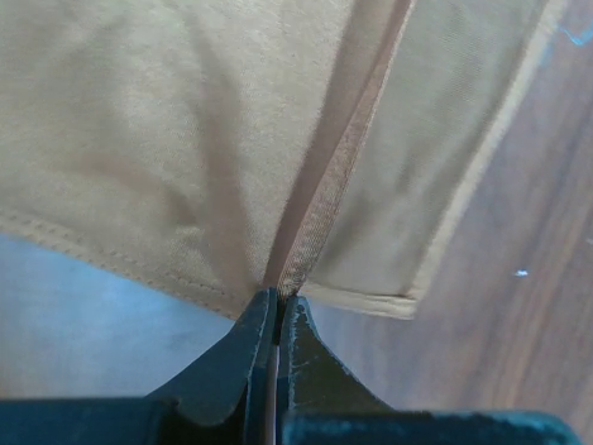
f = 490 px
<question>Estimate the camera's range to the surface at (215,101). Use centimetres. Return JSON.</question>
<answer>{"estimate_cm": 14.6}</answer>
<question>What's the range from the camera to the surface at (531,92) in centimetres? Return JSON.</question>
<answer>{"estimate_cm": 16.3}</answer>
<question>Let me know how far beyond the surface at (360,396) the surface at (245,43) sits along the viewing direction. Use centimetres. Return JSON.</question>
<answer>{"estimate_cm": 6.6}</answer>
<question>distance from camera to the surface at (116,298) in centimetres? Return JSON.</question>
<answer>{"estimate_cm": 16.2}</answer>
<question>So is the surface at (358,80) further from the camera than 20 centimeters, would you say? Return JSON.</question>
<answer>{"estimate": false}</answer>
